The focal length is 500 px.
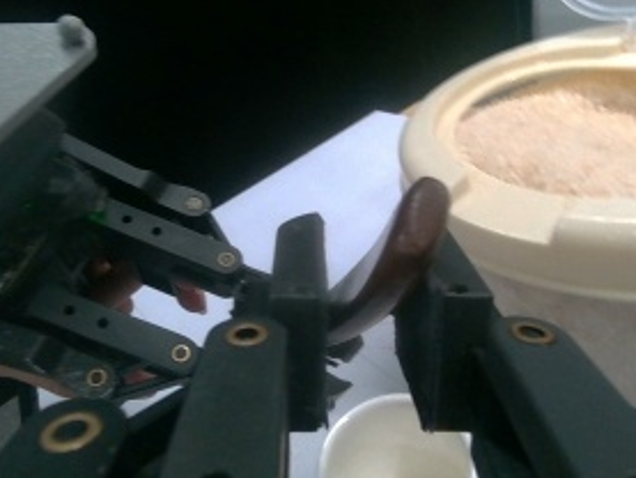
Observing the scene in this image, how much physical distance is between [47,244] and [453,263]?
11.9 centimetres

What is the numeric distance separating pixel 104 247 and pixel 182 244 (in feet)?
0.092

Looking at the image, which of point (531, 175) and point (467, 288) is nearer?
point (467, 288)

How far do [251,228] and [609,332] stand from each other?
37.5 cm

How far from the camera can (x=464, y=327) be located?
74 millimetres

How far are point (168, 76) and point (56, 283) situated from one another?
106.9 centimetres

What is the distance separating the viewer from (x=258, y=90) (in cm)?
127.3

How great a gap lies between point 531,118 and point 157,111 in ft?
3.370

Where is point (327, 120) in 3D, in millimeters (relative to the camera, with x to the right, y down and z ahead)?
(27, -343, 1437)

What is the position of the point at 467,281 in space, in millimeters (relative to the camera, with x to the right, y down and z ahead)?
(23, 6, 77)

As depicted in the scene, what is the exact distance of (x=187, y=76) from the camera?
1.142 m

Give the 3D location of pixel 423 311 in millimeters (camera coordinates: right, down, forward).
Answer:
(17, 11, 80)

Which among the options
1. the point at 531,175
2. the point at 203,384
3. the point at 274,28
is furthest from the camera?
the point at 274,28

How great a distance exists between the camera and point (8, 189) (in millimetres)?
142

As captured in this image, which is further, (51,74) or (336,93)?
(336,93)

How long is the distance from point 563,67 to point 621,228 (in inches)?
6.07

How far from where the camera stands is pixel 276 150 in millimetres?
1367

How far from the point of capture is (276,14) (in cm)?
123.1

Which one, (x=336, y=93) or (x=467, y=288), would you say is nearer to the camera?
(x=467, y=288)

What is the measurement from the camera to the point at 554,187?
0.177m

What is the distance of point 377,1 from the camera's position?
4.569 ft

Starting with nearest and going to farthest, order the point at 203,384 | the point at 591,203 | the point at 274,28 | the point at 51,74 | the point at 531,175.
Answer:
1. the point at 203,384
2. the point at 51,74
3. the point at 591,203
4. the point at 531,175
5. the point at 274,28

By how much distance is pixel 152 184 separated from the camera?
0.159 meters
